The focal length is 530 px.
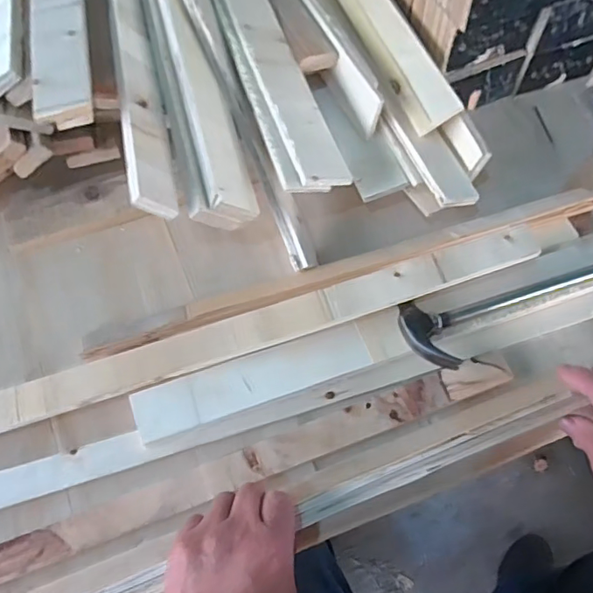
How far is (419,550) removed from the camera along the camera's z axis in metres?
0.95

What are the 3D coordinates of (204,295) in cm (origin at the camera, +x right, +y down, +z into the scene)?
(-9.8, 0.3, 57.4)

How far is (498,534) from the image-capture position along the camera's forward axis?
96.4 cm

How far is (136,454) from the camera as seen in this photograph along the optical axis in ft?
1.54

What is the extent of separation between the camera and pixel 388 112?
63.8 cm

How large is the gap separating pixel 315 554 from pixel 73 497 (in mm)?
254

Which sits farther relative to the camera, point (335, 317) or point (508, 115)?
point (508, 115)

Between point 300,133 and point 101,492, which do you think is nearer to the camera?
point 101,492

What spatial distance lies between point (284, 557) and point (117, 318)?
31.4cm

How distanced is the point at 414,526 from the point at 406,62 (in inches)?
30.87

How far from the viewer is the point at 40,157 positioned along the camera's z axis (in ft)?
2.02

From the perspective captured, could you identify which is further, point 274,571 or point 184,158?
point 184,158

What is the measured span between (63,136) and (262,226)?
23.4 cm

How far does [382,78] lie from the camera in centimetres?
65.7

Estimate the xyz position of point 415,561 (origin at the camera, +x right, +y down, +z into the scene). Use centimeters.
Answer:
(23.0, 51.1, 94.2)

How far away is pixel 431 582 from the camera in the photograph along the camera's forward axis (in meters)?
0.92

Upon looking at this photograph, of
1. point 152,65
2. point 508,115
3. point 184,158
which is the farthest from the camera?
point 508,115

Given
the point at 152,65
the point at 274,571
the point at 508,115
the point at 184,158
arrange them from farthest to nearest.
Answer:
the point at 508,115, the point at 152,65, the point at 184,158, the point at 274,571

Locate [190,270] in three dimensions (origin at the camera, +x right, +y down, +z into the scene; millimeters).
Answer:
(-117, -24, 602)

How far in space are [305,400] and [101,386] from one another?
0.19m

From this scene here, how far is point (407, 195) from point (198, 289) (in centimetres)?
26.4

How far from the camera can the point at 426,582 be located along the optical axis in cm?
92.5

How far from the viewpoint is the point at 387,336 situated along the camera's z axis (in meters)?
0.52
